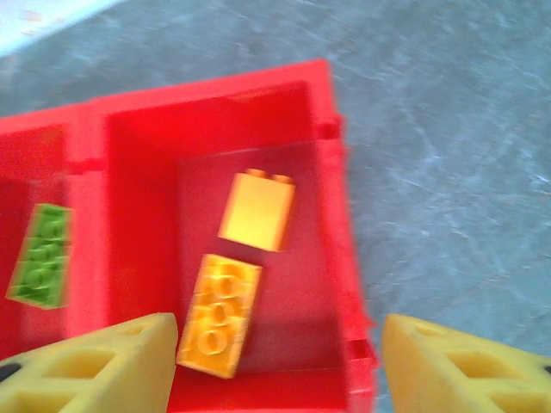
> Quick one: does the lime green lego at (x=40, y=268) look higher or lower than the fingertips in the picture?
higher
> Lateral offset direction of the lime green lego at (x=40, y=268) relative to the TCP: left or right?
left
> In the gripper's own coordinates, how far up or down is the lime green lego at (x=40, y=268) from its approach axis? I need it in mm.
down 61mm
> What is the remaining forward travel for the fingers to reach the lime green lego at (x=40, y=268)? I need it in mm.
108mm
